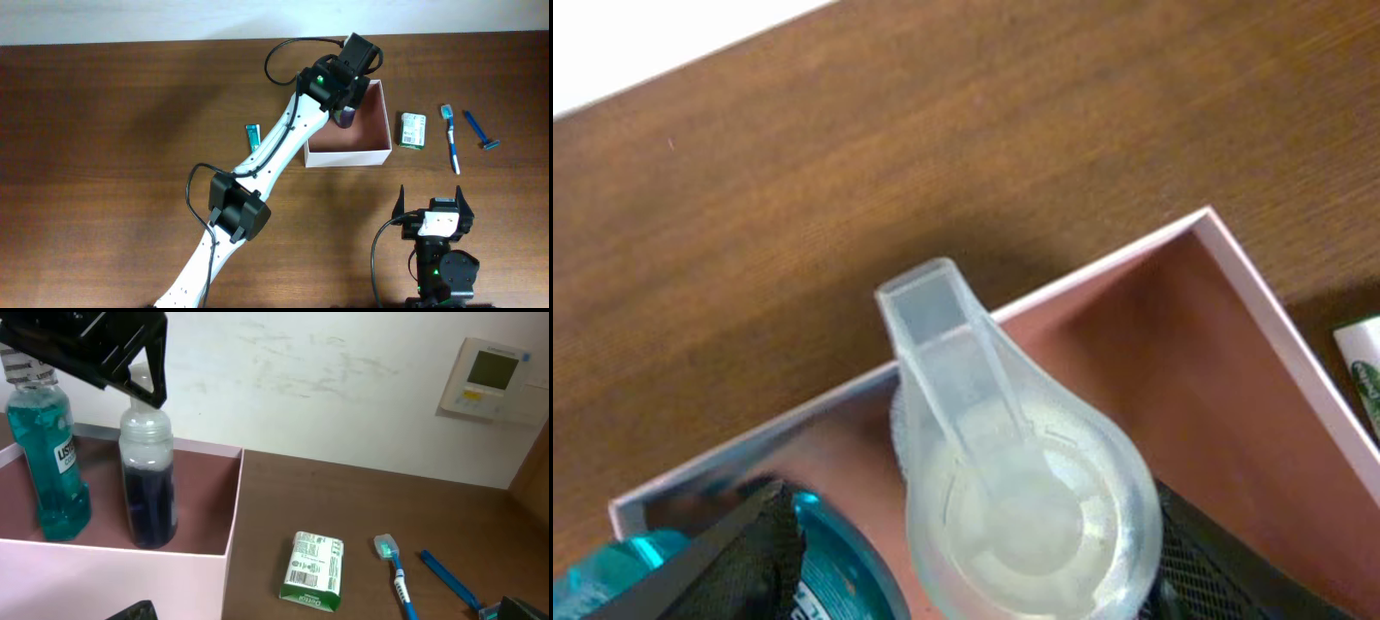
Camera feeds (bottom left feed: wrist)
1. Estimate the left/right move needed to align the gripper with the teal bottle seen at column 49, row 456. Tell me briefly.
My estimate is 229 millimetres left.
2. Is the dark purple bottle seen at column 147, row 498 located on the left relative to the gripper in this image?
Yes
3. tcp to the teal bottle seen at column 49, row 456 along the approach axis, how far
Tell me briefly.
195 millimetres along the approach axis.
